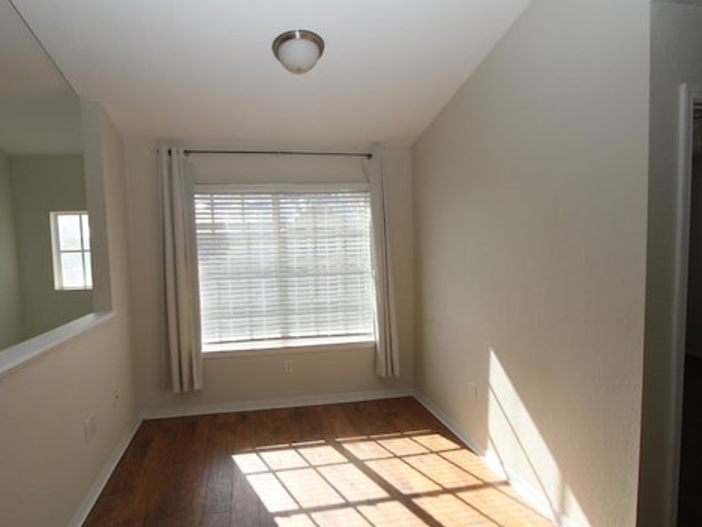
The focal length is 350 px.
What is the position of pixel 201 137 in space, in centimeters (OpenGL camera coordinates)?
(-125, 102, -287)

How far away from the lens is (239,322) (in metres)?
3.10

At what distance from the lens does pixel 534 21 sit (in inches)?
76.9

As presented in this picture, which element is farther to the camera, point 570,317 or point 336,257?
point 336,257

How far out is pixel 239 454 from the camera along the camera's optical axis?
2.35 metres

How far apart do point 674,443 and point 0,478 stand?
2555 mm

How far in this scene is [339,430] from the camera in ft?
8.98

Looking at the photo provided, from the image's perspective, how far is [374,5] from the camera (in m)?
1.84

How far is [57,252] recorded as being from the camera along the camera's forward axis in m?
3.58

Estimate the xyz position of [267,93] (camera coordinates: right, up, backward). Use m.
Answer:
(-0.58, 1.12, -2.40)

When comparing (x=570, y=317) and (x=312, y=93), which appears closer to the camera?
(x=570, y=317)

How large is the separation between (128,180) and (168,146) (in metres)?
0.45

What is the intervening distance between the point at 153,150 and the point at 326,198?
4.95 ft

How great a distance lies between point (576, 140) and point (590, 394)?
1128 millimetres

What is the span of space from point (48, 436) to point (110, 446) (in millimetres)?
851

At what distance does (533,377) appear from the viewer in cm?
197

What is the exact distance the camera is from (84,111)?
7.40ft

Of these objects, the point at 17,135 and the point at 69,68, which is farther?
the point at 17,135

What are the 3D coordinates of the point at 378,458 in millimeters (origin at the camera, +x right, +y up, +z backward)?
(172, -1347, -2365)

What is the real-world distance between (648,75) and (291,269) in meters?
2.50

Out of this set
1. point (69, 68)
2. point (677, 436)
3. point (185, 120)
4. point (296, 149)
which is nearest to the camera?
point (677, 436)

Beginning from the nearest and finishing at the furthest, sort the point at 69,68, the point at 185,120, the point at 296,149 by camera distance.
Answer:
1. the point at 69,68
2. the point at 185,120
3. the point at 296,149

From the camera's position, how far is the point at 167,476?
2.06 meters
